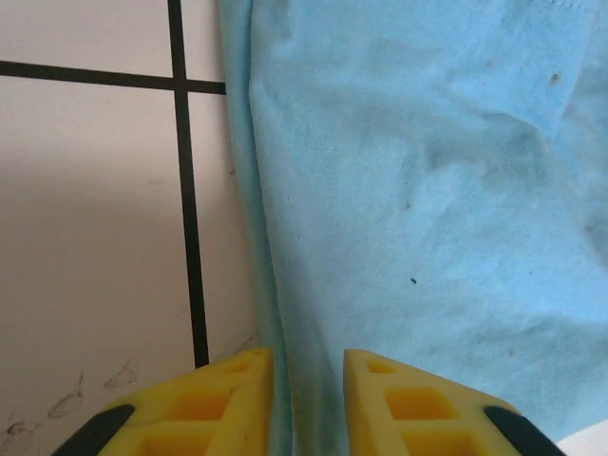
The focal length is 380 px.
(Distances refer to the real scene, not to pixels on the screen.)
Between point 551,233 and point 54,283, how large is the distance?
0.185 meters

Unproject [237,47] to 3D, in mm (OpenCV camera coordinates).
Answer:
(-20, -57, 117)

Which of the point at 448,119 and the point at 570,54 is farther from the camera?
the point at 570,54

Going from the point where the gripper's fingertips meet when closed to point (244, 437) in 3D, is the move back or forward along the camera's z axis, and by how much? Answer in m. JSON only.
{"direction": "back", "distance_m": 0.036}

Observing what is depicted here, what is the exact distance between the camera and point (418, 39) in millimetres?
147

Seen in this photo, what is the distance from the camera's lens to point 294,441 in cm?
10.8

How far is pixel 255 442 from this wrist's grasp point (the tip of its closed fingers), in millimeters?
28

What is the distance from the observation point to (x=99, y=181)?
9.9cm

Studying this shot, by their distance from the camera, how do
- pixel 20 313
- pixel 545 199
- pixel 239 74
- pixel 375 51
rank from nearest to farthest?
1. pixel 20 313
2. pixel 239 74
3. pixel 375 51
4. pixel 545 199

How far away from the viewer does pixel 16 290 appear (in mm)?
89

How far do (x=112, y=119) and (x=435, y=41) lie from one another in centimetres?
12.5

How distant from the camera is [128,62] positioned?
0.346 feet

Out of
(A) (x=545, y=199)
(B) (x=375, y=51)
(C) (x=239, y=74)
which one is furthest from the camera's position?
(A) (x=545, y=199)

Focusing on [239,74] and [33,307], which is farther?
[239,74]

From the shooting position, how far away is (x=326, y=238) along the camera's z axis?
12.3 centimetres

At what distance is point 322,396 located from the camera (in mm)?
108

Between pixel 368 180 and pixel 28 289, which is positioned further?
pixel 368 180

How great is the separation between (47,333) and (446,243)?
0.129 metres

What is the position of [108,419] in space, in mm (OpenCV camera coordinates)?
(-31, 31, 60)

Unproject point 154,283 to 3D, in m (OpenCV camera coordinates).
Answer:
(-0.040, 0.014, 0.102)

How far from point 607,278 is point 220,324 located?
173mm

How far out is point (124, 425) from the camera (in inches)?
2.33

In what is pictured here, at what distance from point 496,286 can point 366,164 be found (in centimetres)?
7.3

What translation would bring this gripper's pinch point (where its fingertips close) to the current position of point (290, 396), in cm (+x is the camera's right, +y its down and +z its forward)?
(-0.5, 1.5, 1.6)

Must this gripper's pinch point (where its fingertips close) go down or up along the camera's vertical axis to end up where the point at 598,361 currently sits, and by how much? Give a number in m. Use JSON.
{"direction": "down", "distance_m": 0.023}

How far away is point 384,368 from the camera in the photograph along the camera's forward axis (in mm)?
80

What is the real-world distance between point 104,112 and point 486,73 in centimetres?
15.2
